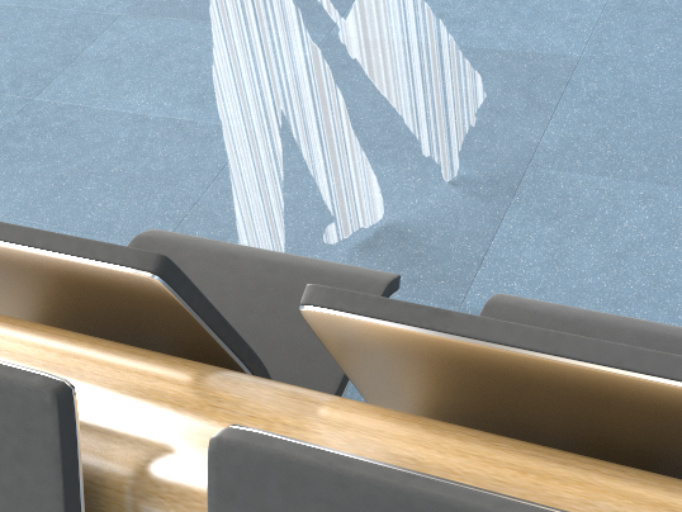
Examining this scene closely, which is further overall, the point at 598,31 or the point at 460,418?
the point at 598,31

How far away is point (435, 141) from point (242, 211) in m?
0.53

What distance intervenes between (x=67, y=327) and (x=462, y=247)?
3.86 feet

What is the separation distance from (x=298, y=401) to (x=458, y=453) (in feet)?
0.58

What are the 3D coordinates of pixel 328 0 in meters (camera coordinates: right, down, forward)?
(-0.02, -0.50, 2.18)

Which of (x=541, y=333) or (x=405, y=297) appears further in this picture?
(x=405, y=297)

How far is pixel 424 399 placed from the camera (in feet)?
4.12

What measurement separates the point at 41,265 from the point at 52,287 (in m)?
0.07

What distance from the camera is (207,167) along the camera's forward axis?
2.85 metres

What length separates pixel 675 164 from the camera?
2.60m

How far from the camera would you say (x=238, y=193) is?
2.27 m

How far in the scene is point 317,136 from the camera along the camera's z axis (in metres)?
2.33

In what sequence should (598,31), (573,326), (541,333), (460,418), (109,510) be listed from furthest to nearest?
(598,31) > (573,326) > (460,418) > (109,510) > (541,333)

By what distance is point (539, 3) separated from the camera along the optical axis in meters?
3.24

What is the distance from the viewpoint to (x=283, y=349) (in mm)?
1765

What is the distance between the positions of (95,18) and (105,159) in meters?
0.82

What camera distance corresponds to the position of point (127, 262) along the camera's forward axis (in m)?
1.19

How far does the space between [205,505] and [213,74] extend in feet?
3.76

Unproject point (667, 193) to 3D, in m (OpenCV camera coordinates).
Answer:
(0.72, -0.14, 2.53)

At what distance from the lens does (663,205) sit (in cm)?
250

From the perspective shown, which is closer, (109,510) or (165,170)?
(109,510)

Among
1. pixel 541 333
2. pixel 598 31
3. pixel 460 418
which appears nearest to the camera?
pixel 541 333

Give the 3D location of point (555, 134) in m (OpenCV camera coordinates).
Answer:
(0.52, -0.29, 2.75)
